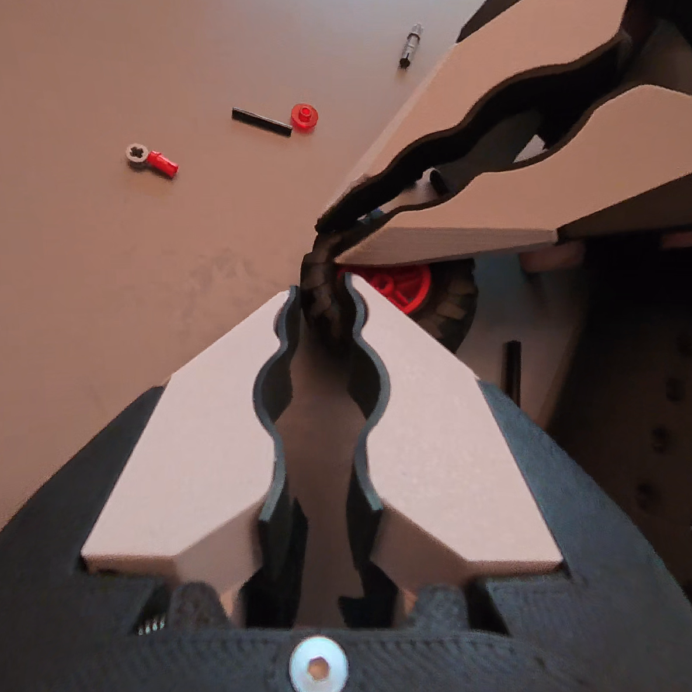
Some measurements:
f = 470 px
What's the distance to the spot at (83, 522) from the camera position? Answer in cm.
~6.6 centimeters
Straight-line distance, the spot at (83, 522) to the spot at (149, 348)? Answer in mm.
~89 millimeters
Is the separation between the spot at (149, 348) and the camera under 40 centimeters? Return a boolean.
True
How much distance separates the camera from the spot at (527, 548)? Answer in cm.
~6.6 centimeters
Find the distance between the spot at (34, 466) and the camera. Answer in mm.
~129 millimeters
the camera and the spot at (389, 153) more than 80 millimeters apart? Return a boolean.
True
